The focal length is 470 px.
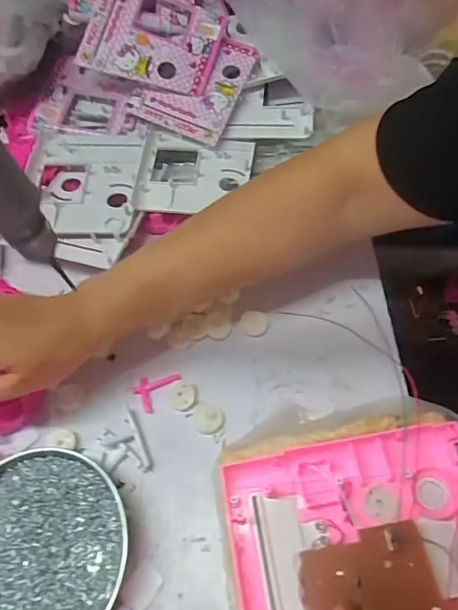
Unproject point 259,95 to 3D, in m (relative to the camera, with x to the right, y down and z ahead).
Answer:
(0.036, -0.243, 0.530)

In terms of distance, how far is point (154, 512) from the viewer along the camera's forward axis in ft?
1.134

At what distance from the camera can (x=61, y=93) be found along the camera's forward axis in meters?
0.547

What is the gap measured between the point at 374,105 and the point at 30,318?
1.273 feet

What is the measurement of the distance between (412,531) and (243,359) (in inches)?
6.90

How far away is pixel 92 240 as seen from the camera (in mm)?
445

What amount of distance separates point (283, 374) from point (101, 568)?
19.1 centimetres

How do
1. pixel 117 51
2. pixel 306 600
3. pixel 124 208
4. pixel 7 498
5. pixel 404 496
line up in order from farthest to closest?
1. pixel 117 51
2. pixel 124 208
3. pixel 7 498
4. pixel 404 496
5. pixel 306 600

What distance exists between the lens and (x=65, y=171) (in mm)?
501

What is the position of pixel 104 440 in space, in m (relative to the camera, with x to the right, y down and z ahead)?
(-0.098, 0.107, 0.371)

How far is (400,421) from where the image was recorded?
1.052 ft

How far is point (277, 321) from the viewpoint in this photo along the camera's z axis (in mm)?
416

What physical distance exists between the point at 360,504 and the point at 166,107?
43.7 cm

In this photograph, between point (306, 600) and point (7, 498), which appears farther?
point (7, 498)

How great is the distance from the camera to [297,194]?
34.0 centimetres

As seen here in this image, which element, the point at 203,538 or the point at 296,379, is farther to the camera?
the point at 296,379

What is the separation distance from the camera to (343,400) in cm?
37.3

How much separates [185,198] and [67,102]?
0.217 meters

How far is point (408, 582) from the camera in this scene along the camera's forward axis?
0.914ft

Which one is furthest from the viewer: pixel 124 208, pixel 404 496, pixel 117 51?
pixel 117 51

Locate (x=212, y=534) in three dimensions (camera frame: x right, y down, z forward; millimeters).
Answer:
(-11, 162, 336)

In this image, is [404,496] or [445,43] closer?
[404,496]

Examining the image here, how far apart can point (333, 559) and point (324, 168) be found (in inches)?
9.99
